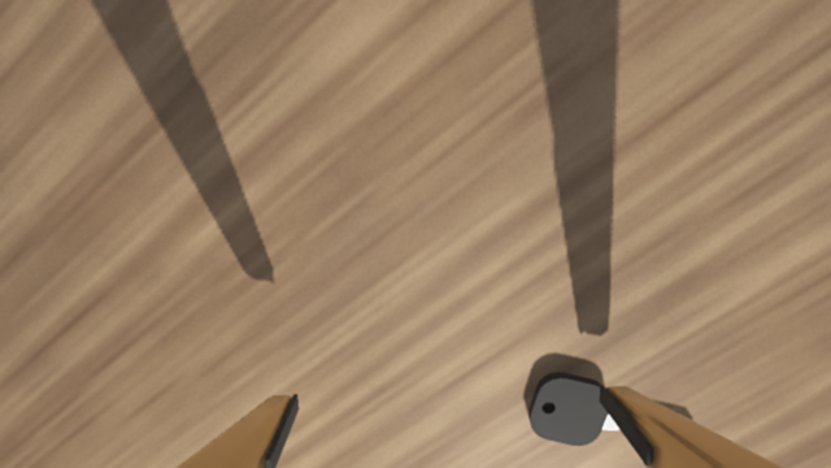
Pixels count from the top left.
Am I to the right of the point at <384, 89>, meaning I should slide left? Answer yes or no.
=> Yes.
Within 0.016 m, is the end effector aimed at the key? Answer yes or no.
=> No.
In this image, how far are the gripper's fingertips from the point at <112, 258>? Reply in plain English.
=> The fingertips are 0.107 m from the point at <112, 258>.
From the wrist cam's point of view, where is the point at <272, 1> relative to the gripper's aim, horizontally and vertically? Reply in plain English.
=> 0.045 m to the left and 0.103 m up should do it.
